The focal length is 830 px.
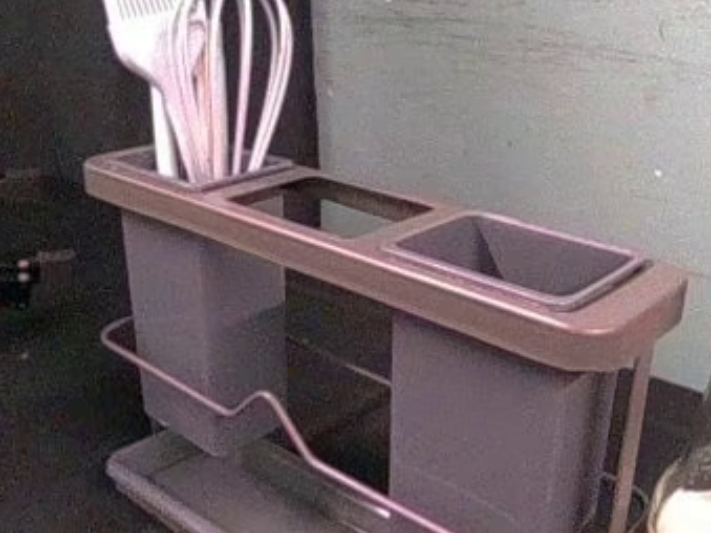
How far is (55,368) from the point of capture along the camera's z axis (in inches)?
19.41

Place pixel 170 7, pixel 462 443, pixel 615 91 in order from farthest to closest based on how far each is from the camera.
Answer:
pixel 615 91 > pixel 170 7 > pixel 462 443

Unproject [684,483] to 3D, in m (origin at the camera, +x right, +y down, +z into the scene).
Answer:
(0.096, 0.063, 0.239)

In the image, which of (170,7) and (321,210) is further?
(321,210)

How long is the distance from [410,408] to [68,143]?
74.2 cm

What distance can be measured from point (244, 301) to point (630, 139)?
1.784 feet

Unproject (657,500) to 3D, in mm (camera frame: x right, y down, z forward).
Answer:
(92, 71, 250)

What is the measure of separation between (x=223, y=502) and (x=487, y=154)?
57.9 cm

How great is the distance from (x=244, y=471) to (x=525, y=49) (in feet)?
1.84

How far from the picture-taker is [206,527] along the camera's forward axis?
34.2 centimetres

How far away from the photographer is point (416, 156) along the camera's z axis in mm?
933

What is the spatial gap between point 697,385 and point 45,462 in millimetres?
620

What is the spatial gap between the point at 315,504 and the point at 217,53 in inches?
7.97

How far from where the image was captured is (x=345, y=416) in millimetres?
453

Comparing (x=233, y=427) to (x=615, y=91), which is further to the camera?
(x=615, y=91)

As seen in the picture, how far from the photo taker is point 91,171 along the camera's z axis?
33.4cm

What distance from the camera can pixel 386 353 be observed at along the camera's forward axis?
0.53 metres

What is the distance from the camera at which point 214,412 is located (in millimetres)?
334

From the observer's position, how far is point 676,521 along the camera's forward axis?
23.7 centimetres

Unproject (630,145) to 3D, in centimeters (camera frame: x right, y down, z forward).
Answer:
(25.6, -11.2, 76.9)

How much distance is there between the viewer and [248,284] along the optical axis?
0.33 m

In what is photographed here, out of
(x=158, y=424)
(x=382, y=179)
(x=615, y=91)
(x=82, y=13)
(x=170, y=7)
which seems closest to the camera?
(x=170, y=7)

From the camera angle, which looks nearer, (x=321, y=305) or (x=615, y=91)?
(x=321, y=305)
